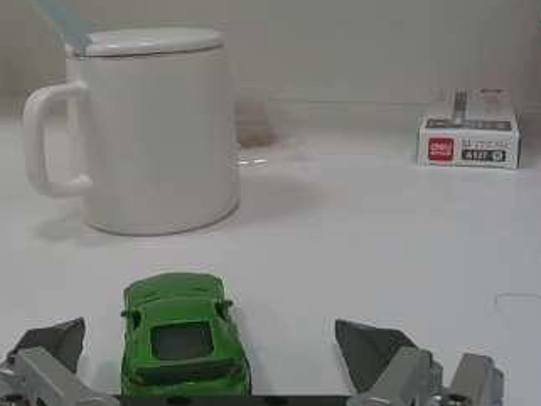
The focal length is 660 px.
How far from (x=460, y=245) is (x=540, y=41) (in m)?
0.308

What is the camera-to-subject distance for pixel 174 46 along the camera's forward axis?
1.009ft

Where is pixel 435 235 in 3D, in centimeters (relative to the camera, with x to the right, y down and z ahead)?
(7.7, 1.5, 32.6)

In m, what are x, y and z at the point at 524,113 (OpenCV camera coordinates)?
(0.199, -0.071, 0.551)

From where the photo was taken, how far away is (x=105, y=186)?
32.1 cm

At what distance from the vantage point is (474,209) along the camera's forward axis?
356 millimetres

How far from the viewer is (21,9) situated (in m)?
0.706

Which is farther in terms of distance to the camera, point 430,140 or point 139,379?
point 430,140

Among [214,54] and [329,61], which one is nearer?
[214,54]

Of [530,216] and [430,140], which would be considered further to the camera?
[430,140]

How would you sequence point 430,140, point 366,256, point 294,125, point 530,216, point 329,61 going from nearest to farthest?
1. point 366,256
2. point 530,216
3. point 430,140
4. point 294,125
5. point 329,61

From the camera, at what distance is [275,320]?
0.252 metres

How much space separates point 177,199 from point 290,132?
0.212 m

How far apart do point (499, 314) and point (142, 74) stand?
0.182m

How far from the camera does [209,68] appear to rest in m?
0.324

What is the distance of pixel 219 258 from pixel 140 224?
48 millimetres

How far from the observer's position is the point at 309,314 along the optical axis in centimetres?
25.8

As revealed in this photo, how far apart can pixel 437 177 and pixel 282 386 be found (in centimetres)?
22.5

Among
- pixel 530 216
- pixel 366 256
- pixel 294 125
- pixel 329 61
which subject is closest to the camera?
pixel 366 256

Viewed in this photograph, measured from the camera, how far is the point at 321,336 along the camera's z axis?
0.243m

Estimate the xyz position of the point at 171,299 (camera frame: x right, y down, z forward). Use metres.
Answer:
(-0.033, 0.032, 0.220)

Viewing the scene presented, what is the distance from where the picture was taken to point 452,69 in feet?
1.913

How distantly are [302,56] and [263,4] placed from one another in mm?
61
